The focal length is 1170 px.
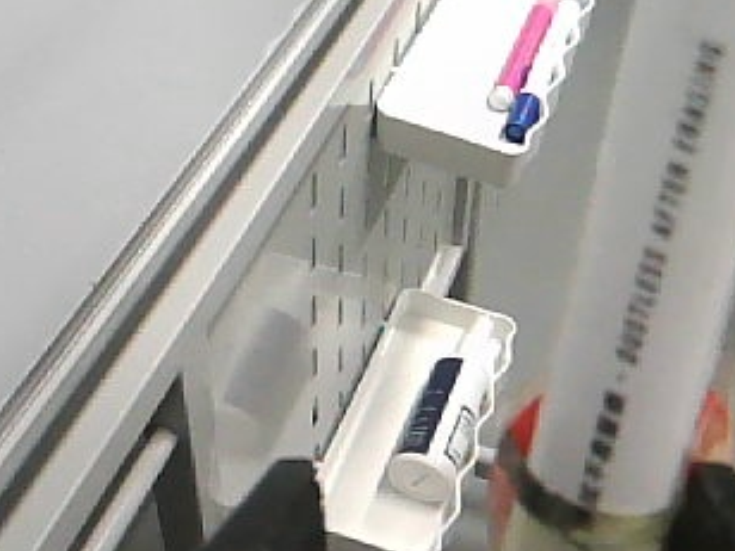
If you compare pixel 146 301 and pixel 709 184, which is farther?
pixel 146 301

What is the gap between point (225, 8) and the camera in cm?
39.0

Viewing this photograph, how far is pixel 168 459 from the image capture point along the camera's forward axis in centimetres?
46.2

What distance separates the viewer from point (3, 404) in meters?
0.321

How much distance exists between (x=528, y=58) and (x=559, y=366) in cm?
60.6

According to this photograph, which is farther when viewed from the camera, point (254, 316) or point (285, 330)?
point (285, 330)

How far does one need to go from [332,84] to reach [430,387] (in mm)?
295

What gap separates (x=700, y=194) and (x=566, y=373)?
0.021 m

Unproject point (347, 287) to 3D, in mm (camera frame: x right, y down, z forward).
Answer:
(-11, 7, 684)

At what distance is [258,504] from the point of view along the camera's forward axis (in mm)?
102

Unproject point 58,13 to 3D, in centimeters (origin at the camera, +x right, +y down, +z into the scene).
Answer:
(-7.4, -6.4, 29.3)

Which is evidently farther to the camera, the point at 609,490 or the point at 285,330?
the point at 285,330

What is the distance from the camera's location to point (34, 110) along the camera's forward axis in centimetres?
29.5

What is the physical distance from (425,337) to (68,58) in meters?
0.536

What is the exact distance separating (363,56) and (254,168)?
0.124m

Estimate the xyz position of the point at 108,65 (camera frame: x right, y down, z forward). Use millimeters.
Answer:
(-69, -56, 324)

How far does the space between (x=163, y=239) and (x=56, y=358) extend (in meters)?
0.055

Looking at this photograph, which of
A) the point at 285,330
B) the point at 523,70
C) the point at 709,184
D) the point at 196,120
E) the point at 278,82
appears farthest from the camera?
the point at 523,70

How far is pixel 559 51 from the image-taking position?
69.8cm

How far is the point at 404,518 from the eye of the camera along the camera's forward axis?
722mm

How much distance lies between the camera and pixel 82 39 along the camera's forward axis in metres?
0.307

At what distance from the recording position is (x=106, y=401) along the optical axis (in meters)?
0.386

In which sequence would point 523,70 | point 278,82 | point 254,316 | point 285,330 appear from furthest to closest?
point 523,70
point 285,330
point 254,316
point 278,82
